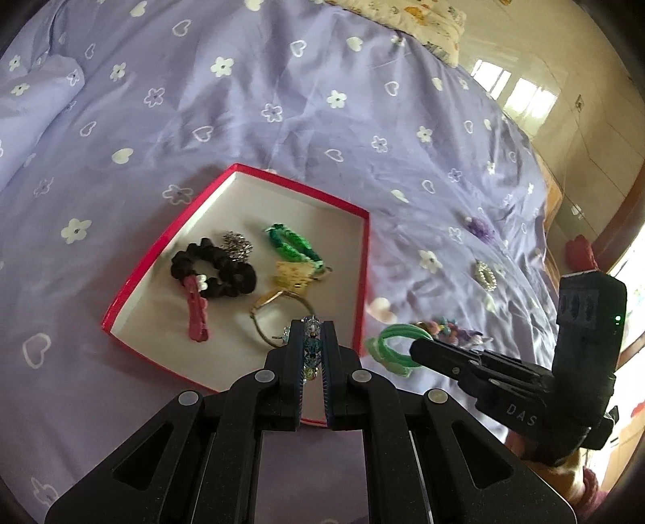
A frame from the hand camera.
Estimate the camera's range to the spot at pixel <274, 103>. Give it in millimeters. approximately 401 mm
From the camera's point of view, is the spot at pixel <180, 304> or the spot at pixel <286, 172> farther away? the spot at pixel <286, 172>
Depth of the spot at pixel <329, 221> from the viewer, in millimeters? approximately 345 mm
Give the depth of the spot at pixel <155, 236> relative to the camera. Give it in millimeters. approximately 231 mm
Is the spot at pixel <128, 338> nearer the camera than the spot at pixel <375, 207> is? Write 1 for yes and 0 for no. 1
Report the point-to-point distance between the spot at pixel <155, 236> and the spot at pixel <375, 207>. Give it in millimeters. approximately 326 mm
